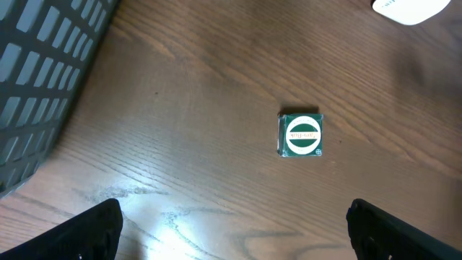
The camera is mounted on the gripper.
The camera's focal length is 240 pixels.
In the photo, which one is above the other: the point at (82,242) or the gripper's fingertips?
The gripper's fingertips.

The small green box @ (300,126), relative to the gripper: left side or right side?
Right.

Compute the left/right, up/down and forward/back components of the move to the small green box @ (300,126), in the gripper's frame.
Right 10.0 centimetres; down 7.3 centimetres; forward 24.0 centimetres.

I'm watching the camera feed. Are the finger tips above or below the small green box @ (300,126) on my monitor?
Below.

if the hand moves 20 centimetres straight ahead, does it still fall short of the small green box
Yep.

